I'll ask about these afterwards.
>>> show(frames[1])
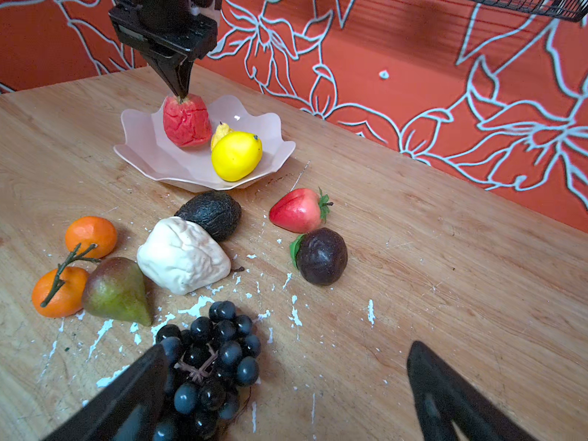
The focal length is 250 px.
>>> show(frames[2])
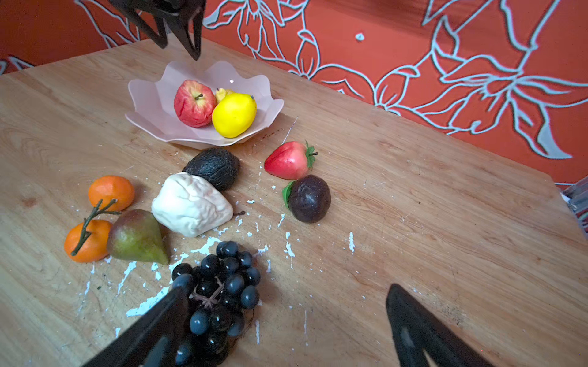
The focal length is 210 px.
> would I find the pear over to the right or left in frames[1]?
left
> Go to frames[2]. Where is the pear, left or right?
left
